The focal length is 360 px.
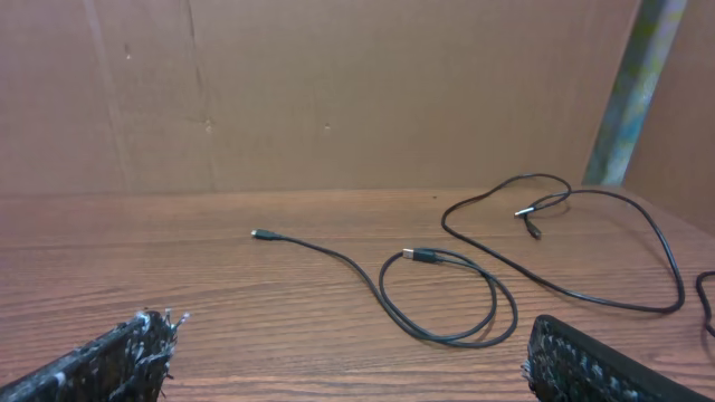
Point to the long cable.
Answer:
(626, 306)

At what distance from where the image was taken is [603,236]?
502 millimetres

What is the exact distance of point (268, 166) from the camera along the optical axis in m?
0.619

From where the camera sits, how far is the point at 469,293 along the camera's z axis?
39.1 cm

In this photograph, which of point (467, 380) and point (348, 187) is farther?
point (348, 187)

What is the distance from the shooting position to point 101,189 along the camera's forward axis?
0.615 meters

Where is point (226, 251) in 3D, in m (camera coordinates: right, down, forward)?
(-0.162, 0.066, 0.459)

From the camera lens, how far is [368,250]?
1.523 ft

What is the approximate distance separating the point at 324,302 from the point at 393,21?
0.416 metres

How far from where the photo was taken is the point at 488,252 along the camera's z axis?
46.0cm

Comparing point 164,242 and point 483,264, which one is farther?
point 164,242

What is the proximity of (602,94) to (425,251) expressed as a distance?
1.457 ft

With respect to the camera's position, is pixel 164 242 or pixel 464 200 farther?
pixel 464 200

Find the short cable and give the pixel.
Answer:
(359,269)

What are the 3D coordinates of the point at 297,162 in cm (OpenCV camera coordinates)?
(-9.6, -6.3, 61.9)

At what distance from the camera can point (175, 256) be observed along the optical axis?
0.450 meters

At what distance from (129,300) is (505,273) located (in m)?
0.416

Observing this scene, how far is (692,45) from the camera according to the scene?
1.795 ft

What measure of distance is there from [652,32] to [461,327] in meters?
0.617
